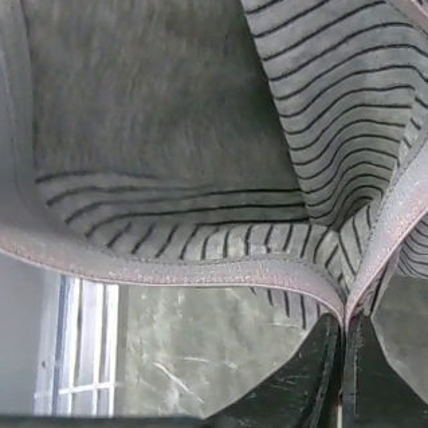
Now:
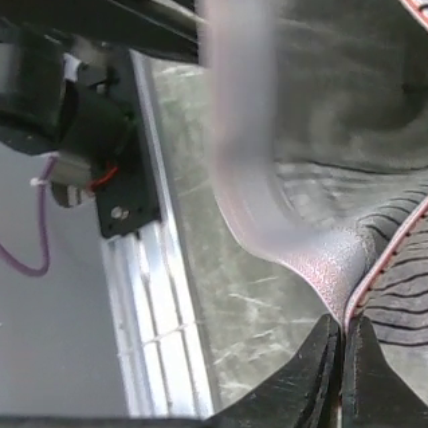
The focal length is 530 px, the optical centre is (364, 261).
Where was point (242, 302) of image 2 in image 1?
[165, 378]
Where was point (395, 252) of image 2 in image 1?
moved
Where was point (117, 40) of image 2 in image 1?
moved
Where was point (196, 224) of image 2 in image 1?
hidden
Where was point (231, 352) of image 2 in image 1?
out of view
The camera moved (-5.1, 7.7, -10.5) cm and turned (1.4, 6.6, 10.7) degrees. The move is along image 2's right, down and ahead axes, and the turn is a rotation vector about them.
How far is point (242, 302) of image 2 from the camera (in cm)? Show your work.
In image 1: (165, 378)
Lens distortion: small
With the camera's turn undone = (165, 378) rotated by (-1.4, -6.6, -10.7) degrees = (119, 441)
Parallax in y = 441 − 302 = 139 px
Pixels from centre = 441 − 261 = 180 px
Depth = (focal length × move down − pixels from centre × move ahead) / parallax = (530 × 7.7 − 180 × (-10.5)) / 139 = (4081 − (-1890)) / 139 = 5971 / 139 = 43.0 cm
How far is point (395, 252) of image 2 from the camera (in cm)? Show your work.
In image 1: it moved, so can't triangulate
Estimated depth ≈ 14.1 cm
